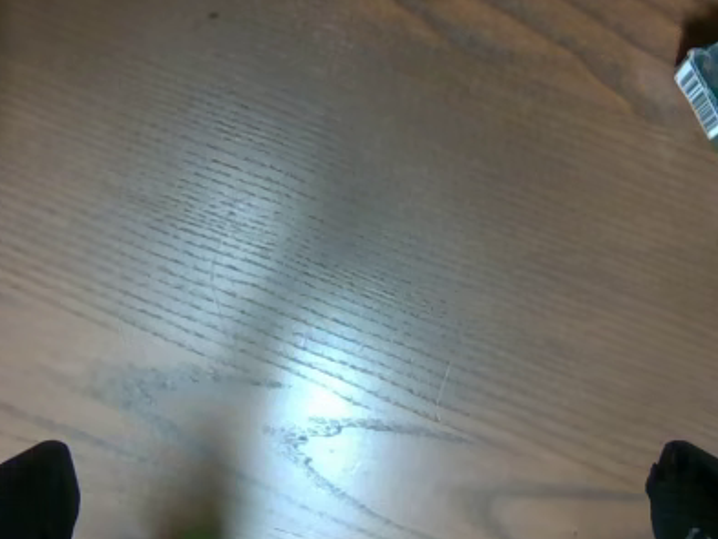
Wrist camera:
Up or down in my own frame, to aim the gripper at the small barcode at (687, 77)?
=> up
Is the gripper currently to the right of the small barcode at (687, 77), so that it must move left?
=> no
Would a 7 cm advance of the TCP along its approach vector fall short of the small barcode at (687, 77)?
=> yes
